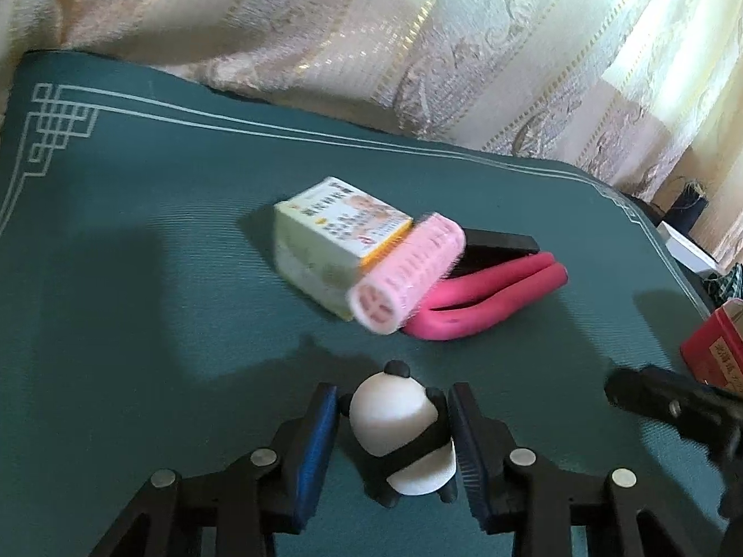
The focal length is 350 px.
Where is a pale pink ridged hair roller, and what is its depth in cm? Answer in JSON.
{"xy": [405, 275], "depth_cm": 14.1}
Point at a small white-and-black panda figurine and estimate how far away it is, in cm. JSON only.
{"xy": [401, 441], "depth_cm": 10.5}
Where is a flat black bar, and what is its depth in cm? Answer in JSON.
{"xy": [501, 245], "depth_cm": 20.7}
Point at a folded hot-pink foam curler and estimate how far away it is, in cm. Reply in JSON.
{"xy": [492, 303], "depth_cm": 18.6}
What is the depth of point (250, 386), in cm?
13.6
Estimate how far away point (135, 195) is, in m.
0.189
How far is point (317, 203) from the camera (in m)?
0.157
